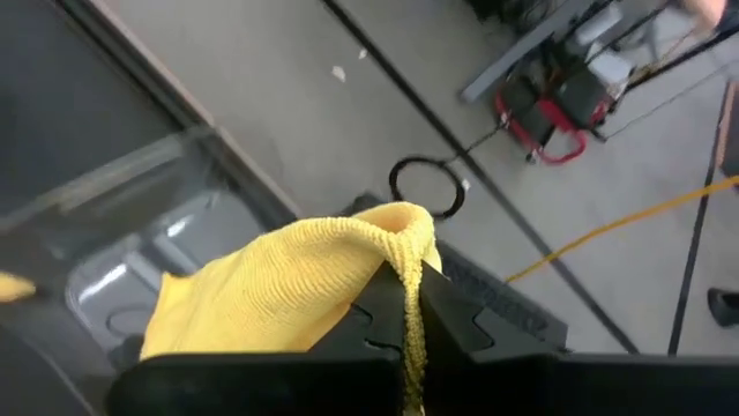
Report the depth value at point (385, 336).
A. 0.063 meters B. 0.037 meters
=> A
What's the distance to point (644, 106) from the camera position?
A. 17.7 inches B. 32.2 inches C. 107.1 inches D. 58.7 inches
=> C
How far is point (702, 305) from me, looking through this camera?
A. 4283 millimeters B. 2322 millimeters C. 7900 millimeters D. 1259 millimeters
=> B
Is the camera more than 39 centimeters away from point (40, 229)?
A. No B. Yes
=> A
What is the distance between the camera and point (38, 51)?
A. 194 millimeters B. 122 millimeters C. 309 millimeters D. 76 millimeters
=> C
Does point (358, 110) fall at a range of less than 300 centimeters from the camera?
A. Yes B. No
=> A
